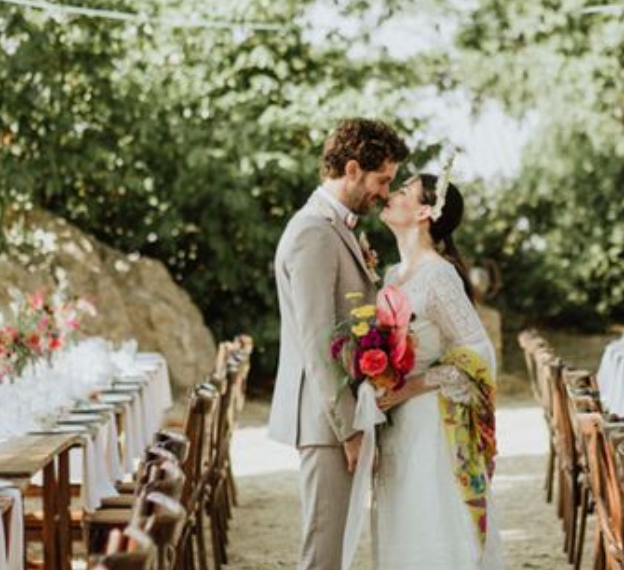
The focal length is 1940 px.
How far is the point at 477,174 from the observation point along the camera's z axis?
21076mm

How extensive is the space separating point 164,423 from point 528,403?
537cm

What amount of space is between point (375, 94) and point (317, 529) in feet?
41.3

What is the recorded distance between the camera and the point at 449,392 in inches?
246

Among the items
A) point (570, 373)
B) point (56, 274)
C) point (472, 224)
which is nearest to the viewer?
point (570, 373)

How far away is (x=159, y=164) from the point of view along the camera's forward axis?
18.3 meters

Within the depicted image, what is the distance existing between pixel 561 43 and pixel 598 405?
12637 mm

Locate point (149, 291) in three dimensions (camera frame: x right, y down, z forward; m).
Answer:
(-1.47, 0.06, 17.73)

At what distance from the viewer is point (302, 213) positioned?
643cm

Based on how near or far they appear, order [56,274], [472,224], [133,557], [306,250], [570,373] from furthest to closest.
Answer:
[472,224] → [56,274] → [570,373] → [306,250] → [133,557]

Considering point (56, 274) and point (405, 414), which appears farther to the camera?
point (56, 274)

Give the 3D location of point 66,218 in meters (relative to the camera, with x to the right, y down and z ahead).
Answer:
(-2.31, -0.62, 18.30)

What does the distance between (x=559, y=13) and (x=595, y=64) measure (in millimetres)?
836

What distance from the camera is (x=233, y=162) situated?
717 inches

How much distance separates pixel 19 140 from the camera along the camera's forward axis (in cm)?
1756

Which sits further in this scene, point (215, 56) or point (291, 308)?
point (215, 56)

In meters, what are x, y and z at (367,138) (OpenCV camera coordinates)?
(0.18, -0.47, 6.23)

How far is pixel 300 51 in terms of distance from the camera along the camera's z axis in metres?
18.5

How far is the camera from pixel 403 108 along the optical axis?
18.8 metres

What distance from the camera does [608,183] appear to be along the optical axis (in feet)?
67.3

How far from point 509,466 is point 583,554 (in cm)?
371

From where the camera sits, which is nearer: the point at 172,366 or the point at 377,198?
the point at 377,198

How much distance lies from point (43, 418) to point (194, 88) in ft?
32.3
